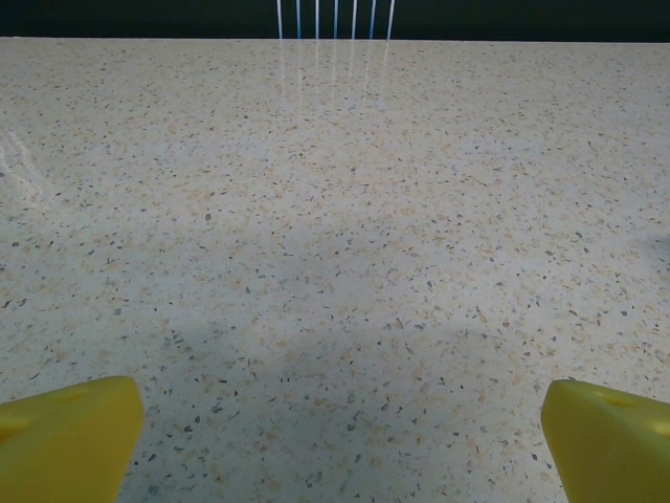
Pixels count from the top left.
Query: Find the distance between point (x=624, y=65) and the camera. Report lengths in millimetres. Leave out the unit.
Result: 383
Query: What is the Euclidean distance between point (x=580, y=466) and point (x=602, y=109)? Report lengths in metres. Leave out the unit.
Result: 0.339
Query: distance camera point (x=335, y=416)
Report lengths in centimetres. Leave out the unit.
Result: 16.1
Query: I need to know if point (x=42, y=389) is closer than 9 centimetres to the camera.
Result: No
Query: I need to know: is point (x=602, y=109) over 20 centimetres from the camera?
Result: Yes
